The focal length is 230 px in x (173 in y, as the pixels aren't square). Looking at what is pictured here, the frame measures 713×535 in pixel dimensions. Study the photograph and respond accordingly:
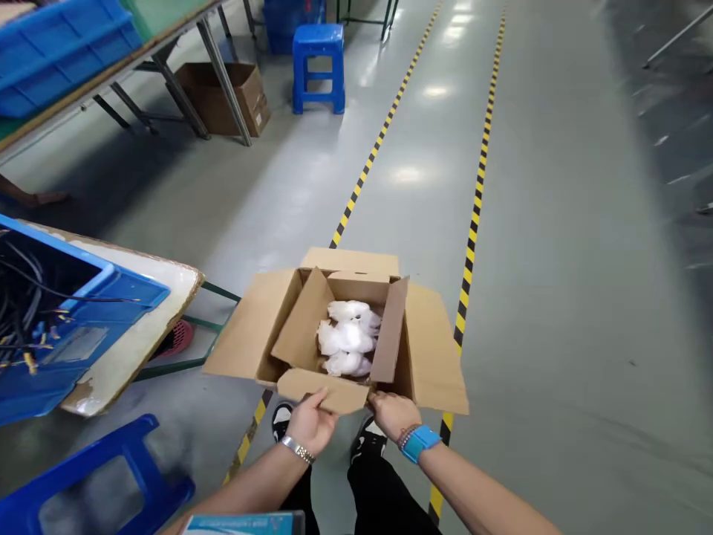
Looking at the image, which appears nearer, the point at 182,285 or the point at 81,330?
the point at 81,330

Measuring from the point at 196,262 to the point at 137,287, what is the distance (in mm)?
839

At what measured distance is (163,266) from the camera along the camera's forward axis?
0.489 meters

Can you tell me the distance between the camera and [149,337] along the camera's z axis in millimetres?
423

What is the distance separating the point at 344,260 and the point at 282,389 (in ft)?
1.637

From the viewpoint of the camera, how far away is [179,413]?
0.854 meters

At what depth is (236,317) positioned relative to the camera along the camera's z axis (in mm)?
610

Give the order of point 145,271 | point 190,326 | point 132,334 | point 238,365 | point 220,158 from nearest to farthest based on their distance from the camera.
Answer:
1. point 132,334
2. point 145,271
3. point 238,365
4. point 190,326
5. point 220,158

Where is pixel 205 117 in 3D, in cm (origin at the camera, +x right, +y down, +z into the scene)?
(-103.3, -136.9, 144.6)

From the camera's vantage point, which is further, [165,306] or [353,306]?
[353,306]

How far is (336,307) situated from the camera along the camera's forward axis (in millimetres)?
688

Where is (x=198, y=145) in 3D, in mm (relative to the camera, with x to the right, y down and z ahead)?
(-1102, -1136, 1468)

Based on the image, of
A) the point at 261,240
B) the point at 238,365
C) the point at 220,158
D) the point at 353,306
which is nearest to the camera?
the point at 238,365

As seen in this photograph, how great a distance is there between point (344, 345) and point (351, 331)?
0.052 m

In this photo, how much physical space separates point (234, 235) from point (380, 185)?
94.5 centimetres

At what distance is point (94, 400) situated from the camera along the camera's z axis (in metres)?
0.358

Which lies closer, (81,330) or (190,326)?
(81,330)

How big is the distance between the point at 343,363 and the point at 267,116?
2.092 metres

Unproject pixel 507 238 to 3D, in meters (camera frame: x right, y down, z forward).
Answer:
(0.826, -0.215, 1.471)

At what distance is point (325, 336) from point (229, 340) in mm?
256

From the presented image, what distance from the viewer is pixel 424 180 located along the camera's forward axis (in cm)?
149.4

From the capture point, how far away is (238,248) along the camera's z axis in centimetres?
117.6

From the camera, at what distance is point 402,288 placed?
55.3 centimetres
